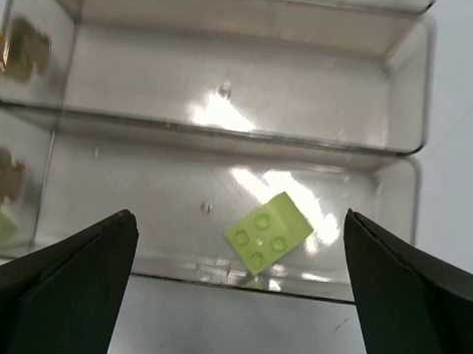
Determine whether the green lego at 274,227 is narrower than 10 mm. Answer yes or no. no
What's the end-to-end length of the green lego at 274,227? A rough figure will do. I make the green lego at 274,227 about 45 mm.
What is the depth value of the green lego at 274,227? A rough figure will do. Maybe 236 mm.
